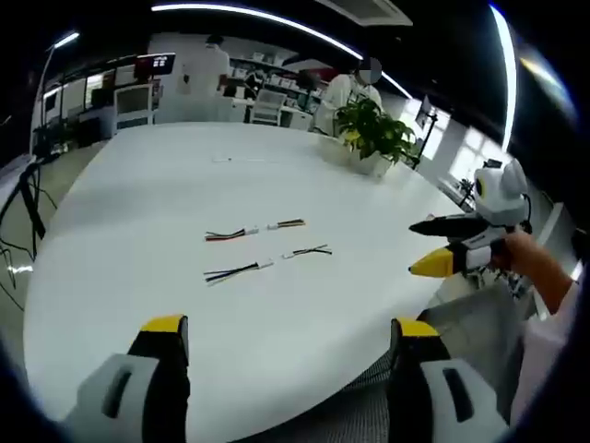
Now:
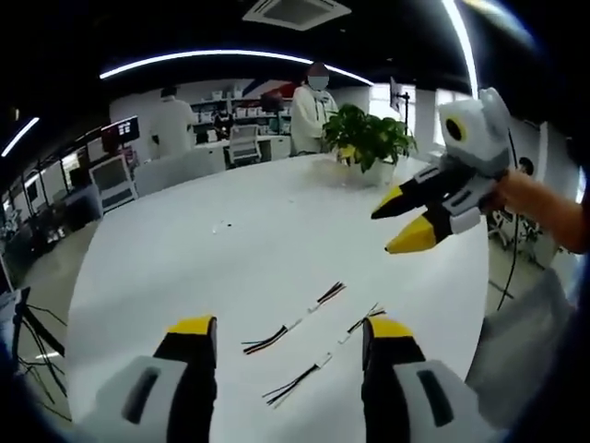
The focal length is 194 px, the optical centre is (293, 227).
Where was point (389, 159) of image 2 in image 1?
[389, 156]
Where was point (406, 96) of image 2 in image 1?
[434, 118]
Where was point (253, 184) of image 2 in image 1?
[262, 138]
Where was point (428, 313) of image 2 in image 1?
[370, 272]
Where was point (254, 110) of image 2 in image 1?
[289, 82]
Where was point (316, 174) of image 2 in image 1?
[321, 150]
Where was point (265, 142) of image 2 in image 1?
[288, 114]
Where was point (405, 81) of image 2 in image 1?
[442, 107]
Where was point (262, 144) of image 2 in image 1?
[284, 114]
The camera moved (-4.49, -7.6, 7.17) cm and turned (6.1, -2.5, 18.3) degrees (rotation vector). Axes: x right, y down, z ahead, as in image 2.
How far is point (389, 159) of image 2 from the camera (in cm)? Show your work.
Match in image 1: (389, 156)
Lens distortion: too large to triangulate
Depth by eye ≈ 66.0 cm
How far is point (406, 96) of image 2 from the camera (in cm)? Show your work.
Match in image 1: (434, 118)
Lens distortion: too large to triangulate
Depth by eye ≈ 150.4 cm
